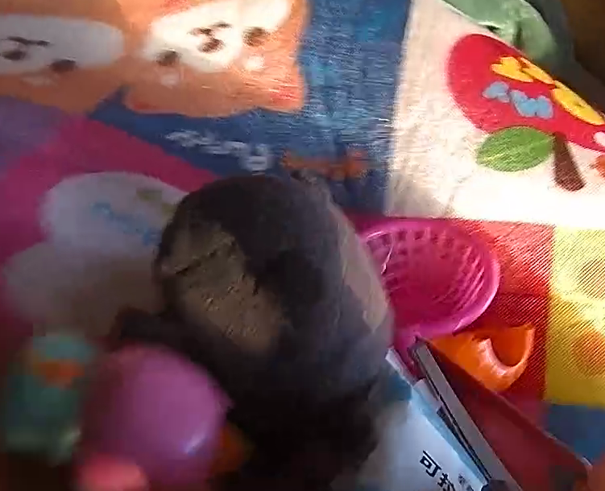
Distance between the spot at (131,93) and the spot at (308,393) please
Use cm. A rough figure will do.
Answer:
~30 cm
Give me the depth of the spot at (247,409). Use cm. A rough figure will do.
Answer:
~17 cm
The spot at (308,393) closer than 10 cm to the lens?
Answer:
nope
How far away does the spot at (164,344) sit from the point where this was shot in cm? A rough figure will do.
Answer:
~17 cm
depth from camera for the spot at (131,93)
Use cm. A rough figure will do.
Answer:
~40 cm
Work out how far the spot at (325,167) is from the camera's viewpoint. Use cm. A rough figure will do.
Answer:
~37 cm
